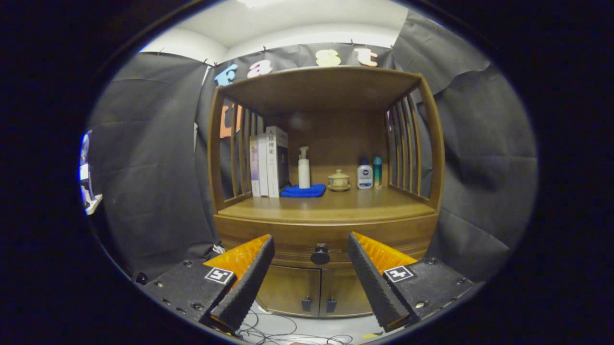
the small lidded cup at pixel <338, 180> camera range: 21.0 inches
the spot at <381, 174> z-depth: 22.5 inches
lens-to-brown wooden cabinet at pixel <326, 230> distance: 10.6 inches
